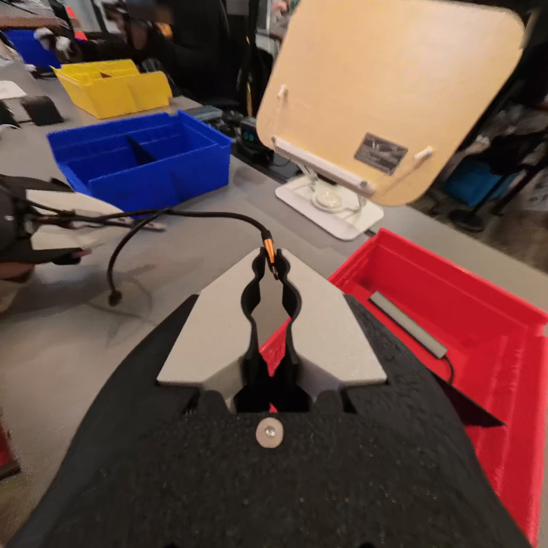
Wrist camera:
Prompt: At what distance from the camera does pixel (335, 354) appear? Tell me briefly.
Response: Approximately 71 mm.

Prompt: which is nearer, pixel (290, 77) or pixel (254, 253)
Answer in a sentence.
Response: Pixel (254, 253) is the nearer one.

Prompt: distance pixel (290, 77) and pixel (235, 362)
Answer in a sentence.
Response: They're about 512 mm apart.

